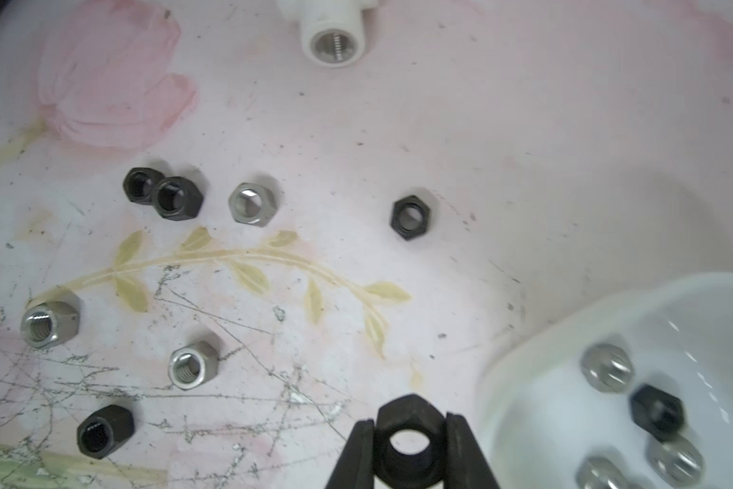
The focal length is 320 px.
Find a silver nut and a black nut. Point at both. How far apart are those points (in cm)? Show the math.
Silver nut: at (50, 321), depth ≈ 20.2 cm
Black nut: at (104, 431), depth ≈ 19.6 cm
Gap in the image plane ≈ 7.4 cm
Depth gap = 20.2 − 19.6 = 0.6 cm
Total distance = √(gap in the image plane² + depth gap²) = √(7.4² + 0.6²) = 7.4 cm
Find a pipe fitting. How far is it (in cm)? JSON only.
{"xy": [193, 360], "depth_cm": 20.2}
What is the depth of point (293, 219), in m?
0.212
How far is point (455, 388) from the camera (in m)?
0.200
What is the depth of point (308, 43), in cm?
19.8
